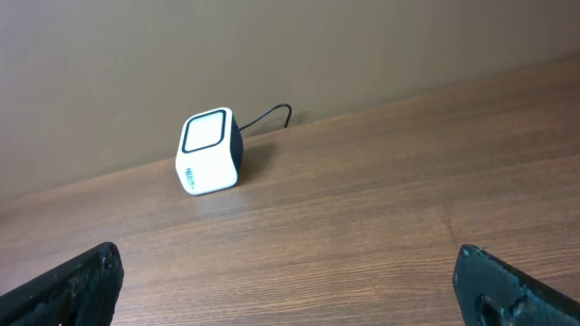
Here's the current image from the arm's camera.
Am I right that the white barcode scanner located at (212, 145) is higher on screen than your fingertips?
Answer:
yes
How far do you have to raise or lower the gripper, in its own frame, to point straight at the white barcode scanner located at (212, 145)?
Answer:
down: 15.8 cm
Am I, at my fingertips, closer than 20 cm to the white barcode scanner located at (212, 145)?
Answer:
no
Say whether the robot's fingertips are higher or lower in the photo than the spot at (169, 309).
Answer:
higher
